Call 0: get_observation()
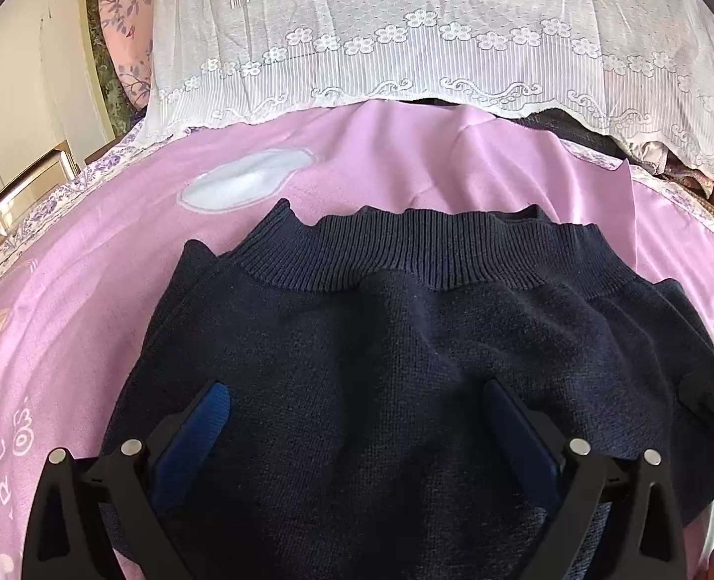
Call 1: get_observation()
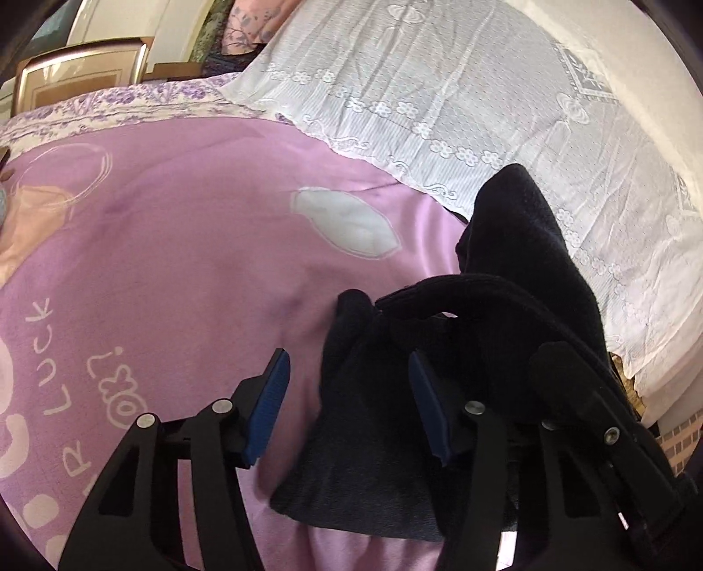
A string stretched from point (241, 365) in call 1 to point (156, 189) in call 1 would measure 19.7 cm.
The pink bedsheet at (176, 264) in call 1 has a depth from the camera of 18.1 cm.
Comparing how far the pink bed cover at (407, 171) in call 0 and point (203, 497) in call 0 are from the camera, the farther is the pink bed cover at (407, 171) in call 0.
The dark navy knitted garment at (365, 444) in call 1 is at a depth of 14.8 cm.
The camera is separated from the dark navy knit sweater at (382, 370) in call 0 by 11.5 cm.
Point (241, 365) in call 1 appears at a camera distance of 15.9 cm.
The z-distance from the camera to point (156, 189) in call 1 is 20.4 cm.
